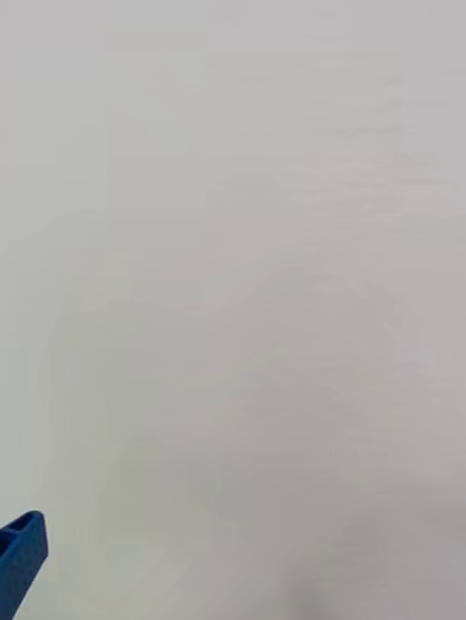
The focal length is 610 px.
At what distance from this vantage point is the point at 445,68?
155mm

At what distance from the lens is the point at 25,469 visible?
29.7 centimetres

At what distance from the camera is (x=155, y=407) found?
0.791 ft

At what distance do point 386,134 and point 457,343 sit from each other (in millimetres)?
62

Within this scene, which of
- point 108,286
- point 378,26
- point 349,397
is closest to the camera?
point 378,26

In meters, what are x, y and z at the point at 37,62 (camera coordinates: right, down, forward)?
(-0.067, -0.085, 0.219)

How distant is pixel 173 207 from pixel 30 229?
0.070 m

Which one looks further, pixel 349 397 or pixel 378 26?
pixel 349 397

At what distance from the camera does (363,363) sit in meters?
0.190

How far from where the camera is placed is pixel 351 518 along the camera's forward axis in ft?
0.689

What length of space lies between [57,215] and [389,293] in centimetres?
12.9

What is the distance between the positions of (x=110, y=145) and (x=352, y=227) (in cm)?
9.0

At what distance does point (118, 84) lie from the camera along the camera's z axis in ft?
0.673

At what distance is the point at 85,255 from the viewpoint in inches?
9.23

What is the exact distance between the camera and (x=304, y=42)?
171mm

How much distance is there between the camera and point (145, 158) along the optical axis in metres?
0.208

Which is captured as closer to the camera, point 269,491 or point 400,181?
point 400,181

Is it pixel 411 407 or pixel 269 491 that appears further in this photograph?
pixel 269 491

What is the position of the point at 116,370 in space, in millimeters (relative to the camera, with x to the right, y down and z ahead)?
(-46, 25, 245)

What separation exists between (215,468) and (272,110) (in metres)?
0.133

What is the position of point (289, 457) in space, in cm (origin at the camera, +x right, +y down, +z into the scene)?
(2.0, 5.3, 21.5)

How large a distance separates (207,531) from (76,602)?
0.116m

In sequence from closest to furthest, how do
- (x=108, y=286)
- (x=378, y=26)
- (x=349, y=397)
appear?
1. (x=378, y=26)
2. (x=349, y=397)
3. (x=108, y=286)
